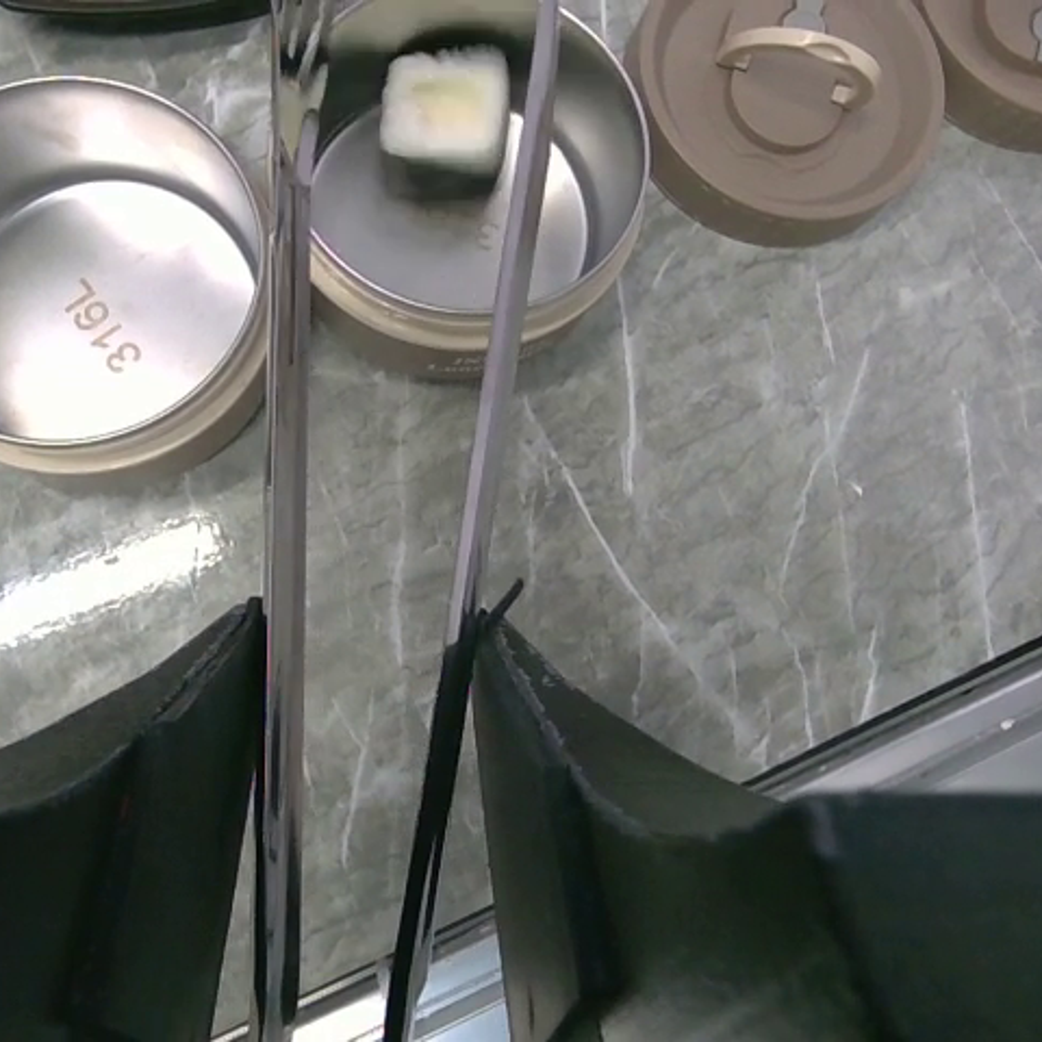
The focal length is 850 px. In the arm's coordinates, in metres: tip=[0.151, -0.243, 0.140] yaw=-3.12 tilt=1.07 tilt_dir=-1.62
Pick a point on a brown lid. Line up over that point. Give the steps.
Brown lid: at (793, 109)
Where the gripper would land: (333, 652)
Offset right in the image ≈ 0.158 m
Offset up in the image ≈ 0.195 m
Image right, in the arm's axes = (cos(yaw), sin(yaw)) = (cos(-3.12), sin(-3.12)) = (-1.000, -0.022)
Image up, in the arm's axes = (-sin(yaw), cos(yaw)) = (0.022, -1.000)
Move = offset right × image right + offset up × image up = 0.158 × (-1.000, -0.022) + 0.195 × (0.022, -1.000) = (-0.154, -0.198) m
New position = tip + move = (0.151, -0.243) + (-0.154, -0.198) = (-0.003, -0.441) m
Distance to move = √((-0.154)² + (-0.198)²) = 0.251 m
Lined up already (within 0.02 m)? 0.251 ≥ 0.02, so no
